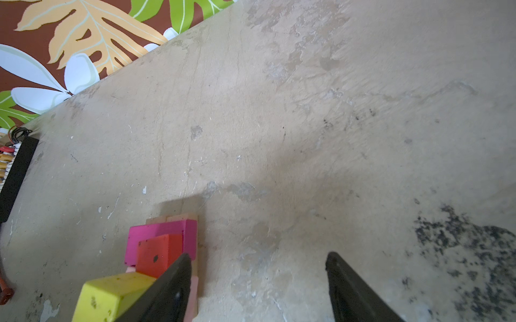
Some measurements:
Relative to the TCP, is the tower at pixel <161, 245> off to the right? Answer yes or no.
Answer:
no
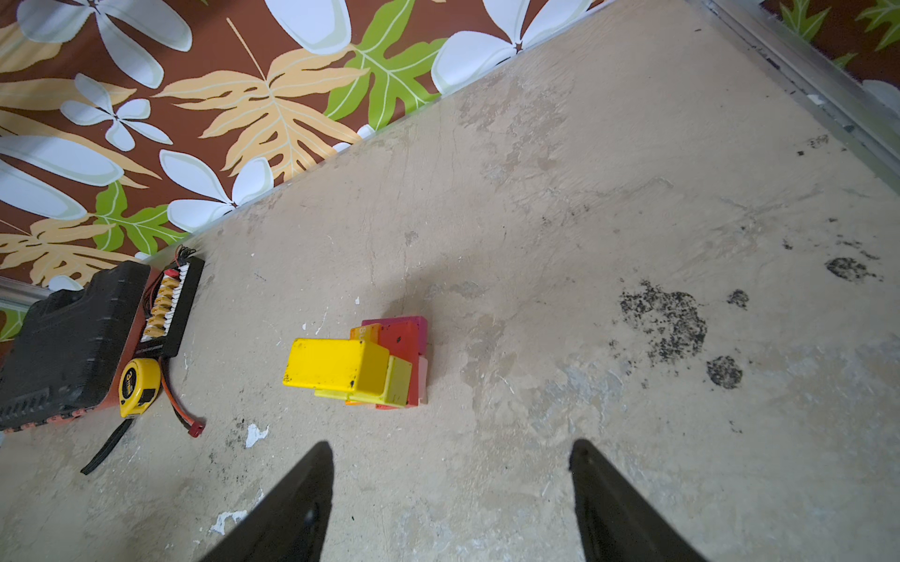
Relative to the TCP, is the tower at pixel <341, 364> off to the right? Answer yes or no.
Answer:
no
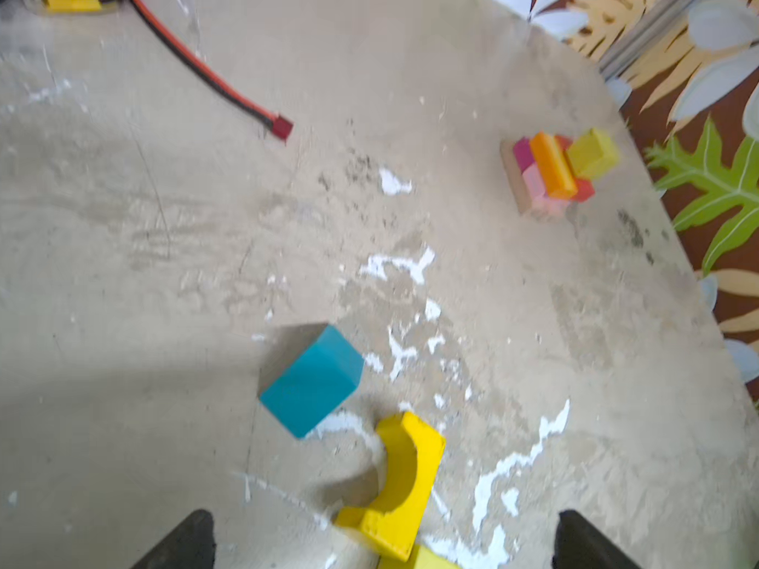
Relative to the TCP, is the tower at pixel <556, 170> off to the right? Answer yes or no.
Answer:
yes
